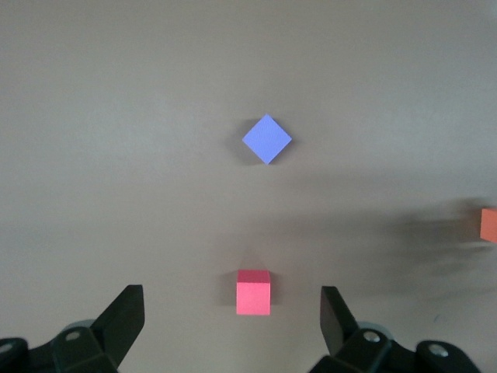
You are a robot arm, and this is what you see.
**If a scanner read this picture from top to bottom, which of the pinkish-red cube at [254, 292] or the purple cube at [265, 139] would get scanned last?**
the pinkish-red cube

**Turn the image a quarter turn counterclockwise. Which of the purple cube at [265, 139] or the pinkish-red cube at [254, 292] would then be further right?**
the pinkish-red cube

